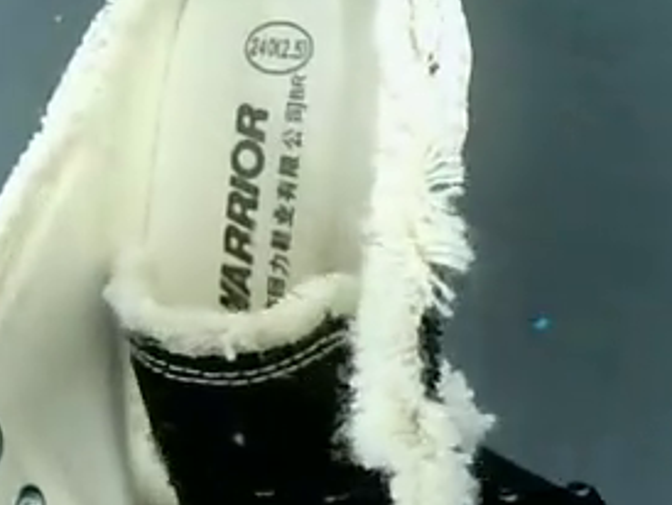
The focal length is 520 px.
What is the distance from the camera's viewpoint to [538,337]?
0.122m

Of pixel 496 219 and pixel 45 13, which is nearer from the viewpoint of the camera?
pixel 496 219

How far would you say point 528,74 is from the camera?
11.5 centimetres

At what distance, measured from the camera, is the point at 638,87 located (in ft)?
0.350

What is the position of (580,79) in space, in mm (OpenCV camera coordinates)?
(58, -43, 111)

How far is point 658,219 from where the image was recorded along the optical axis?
0.109 m

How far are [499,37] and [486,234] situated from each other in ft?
0.162

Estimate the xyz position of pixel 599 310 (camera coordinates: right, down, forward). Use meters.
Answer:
(0.065, 0.014, 0.116)

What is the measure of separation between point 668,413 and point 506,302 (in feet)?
0.183

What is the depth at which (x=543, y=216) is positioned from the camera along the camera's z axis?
0.118 meters

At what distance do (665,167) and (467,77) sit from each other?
0.054m

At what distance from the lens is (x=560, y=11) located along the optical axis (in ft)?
0.361

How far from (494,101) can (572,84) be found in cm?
2.0

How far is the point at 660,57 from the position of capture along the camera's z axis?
10.4cm

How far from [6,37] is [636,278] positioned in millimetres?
237

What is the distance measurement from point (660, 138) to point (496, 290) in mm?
57

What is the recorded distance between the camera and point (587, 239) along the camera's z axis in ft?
0.378

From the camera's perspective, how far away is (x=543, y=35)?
112 mm

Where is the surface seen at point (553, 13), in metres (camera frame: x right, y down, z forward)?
(0.052, -0.060, 0.111)

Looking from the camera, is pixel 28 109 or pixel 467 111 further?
pixel 28 109
